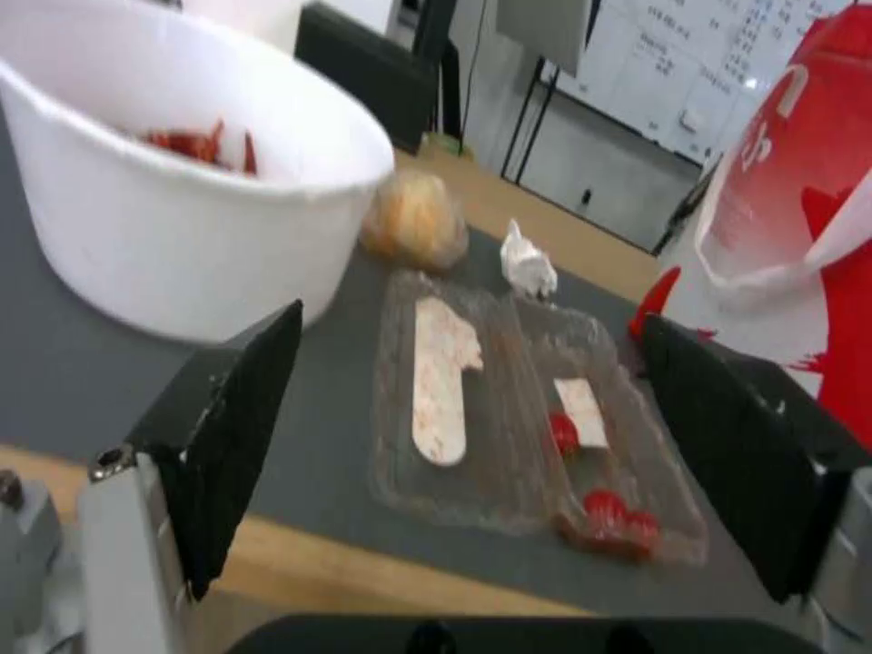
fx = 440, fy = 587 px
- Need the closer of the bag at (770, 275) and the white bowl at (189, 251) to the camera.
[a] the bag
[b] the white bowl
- b
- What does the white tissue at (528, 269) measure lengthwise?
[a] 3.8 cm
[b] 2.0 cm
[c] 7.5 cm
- c
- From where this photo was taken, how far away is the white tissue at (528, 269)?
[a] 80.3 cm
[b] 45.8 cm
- b
